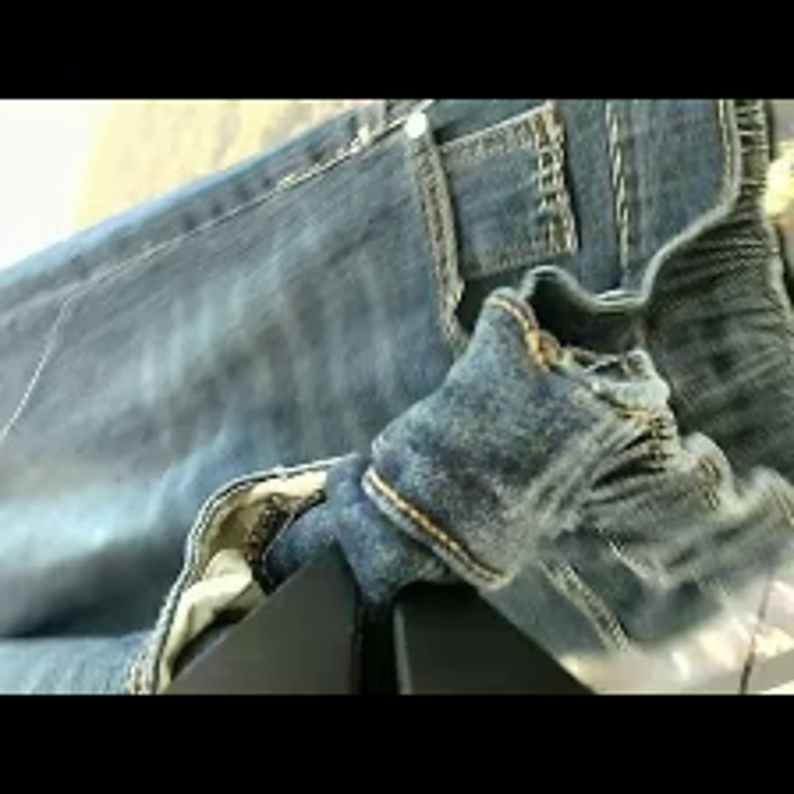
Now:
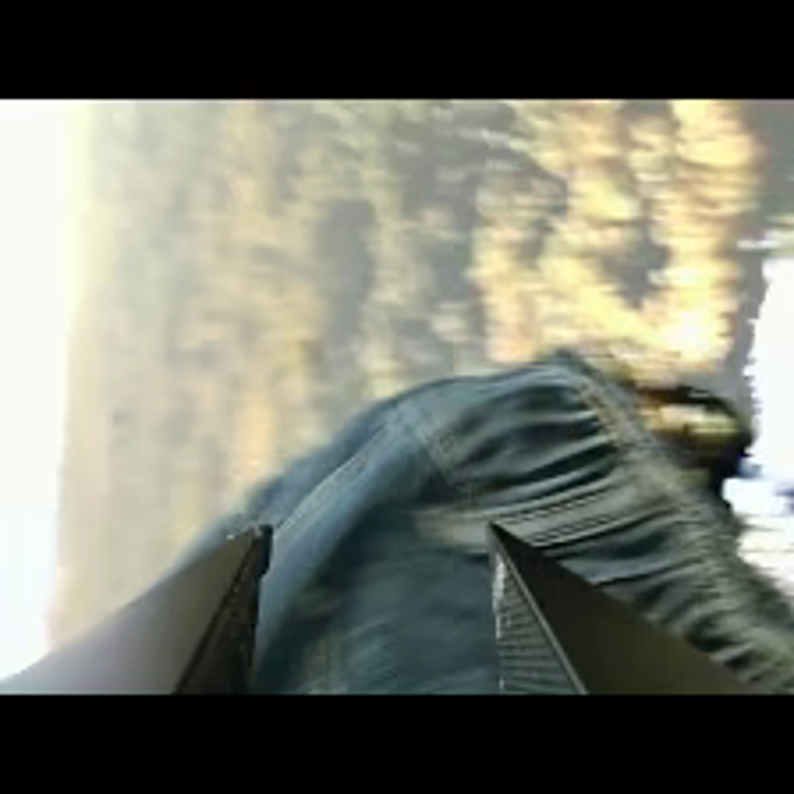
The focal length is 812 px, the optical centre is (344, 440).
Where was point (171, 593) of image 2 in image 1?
on the gripper
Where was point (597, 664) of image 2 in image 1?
on the gripper
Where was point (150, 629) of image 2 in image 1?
on the gripper
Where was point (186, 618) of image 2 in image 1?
on the gripper
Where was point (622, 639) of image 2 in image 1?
on the gripper
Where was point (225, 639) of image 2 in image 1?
on the gripper
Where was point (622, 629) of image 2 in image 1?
on the gripper
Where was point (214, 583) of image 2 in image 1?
on the gripper
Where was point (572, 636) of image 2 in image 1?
on the gripper
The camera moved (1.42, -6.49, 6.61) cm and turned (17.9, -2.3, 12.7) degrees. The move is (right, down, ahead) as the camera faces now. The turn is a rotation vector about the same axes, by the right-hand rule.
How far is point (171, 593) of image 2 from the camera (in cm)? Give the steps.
Match in image 1: it moves with the camera, so can't triangulate
Depth: about 12.9 cm
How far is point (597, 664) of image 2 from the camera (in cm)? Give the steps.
Match in image 1: it moves with the camera, so can't triangulate
Depth: about 10.9 cm
